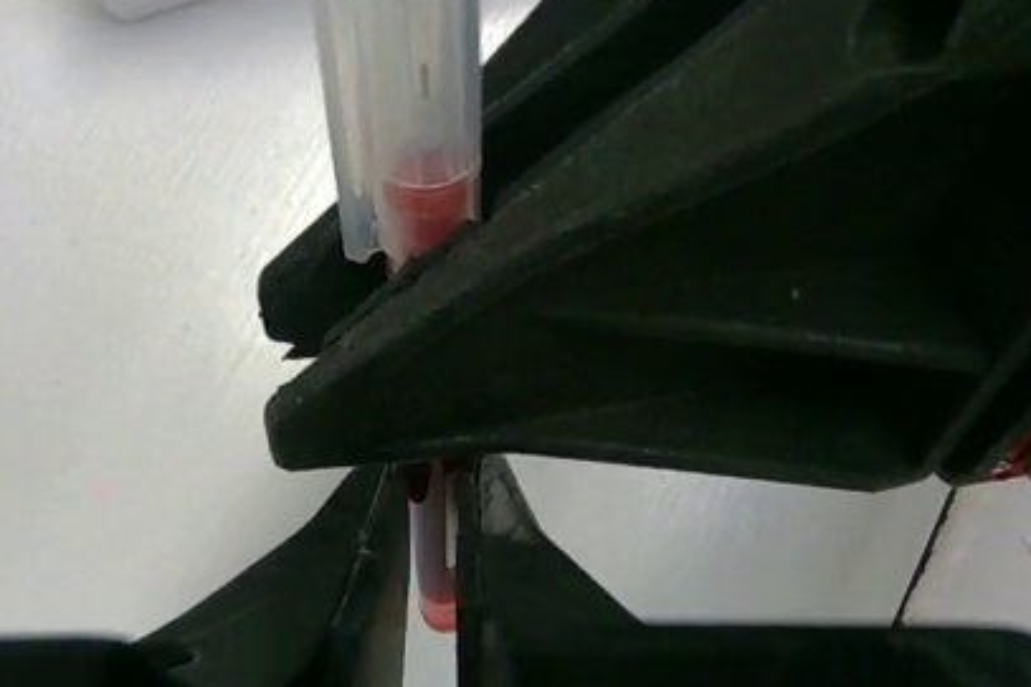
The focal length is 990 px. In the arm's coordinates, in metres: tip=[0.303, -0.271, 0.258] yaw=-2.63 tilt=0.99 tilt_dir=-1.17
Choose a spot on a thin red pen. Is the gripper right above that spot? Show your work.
Thin red pen: pixel (396, 21)
Going straight down, the gripper lands at: (434, 469)
Gap right in the image: about -0.011 m
Gap up in the image: about 0.046 m
Image right, in the arm's axes = (cos(yaw), sin(yaw)) = (cos(-2.63), sin(-2.63)) = (-0.872, -0.490)
Image up, in the arm's axes = (-sin(yaw), cos(yaw)) = (0.490, -0.872)
Move = gap right * image right + gap up * image up = -0.011 * (-0.872, -0.490) + 0.046 * (0.490, -0.872) = (0.032, -0.035) m
New position = tip + move = (0.303, -0.271) + (0.032, -0.035) = (0.335, -0.306) m
Distance to move = sqrt(0.032^2 + (-0.035)^2) = 0.047 m
Lined up (within 0.02 m)? 0.047 >= 0.02, so no
